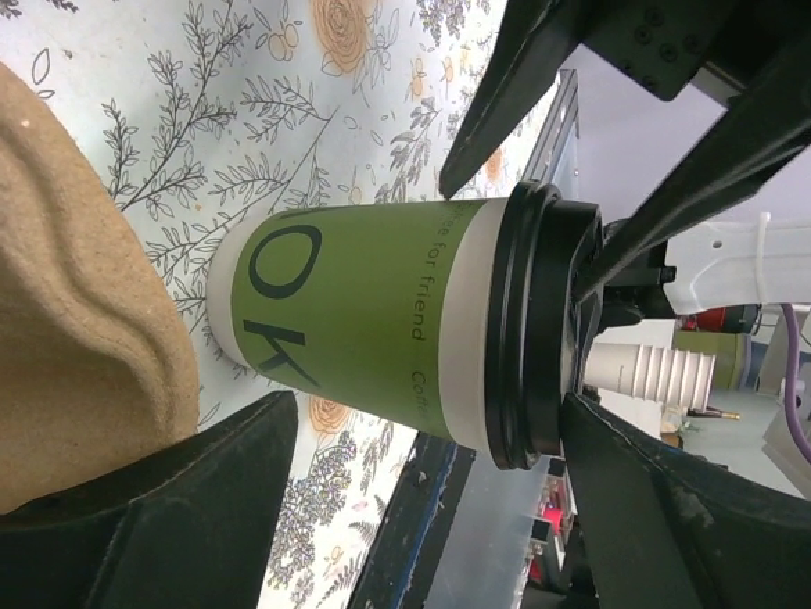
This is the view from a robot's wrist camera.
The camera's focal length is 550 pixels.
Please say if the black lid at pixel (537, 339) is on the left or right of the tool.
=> Easy: right.
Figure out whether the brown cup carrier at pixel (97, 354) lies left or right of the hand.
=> Going by the photo, left.
